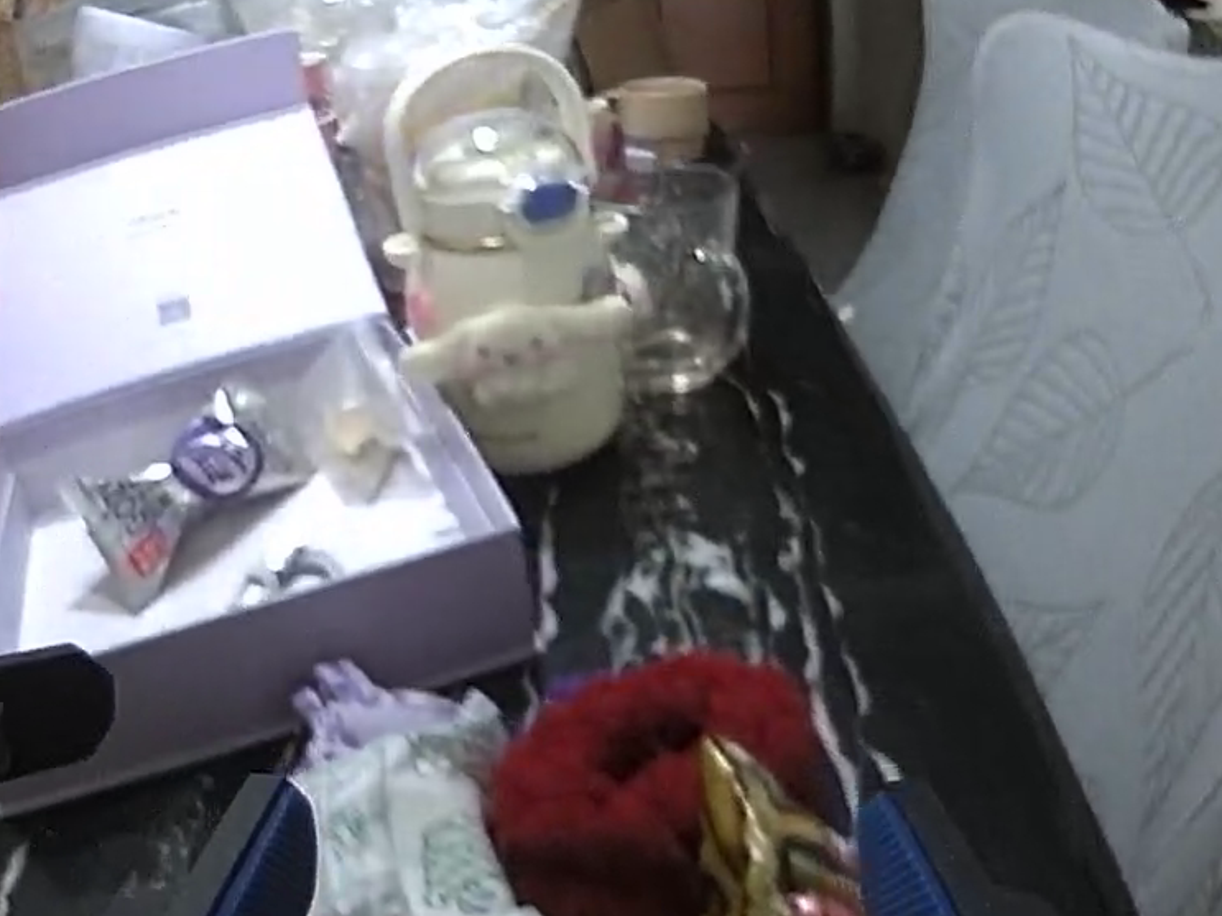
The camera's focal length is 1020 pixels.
### To get the red fluffy scrunchie over to the white character kettle, would it have to move closer to the camera or farther from the camera?
Farther

### The red fluffy scrunchie doesn't move. Which direction in the frame, up or down, does the white character kettle have to travel to reach it?
Down

### Is the white character kettle too wide to fit in the gripper, which opens to 200 mm? Answer yes or no.
No

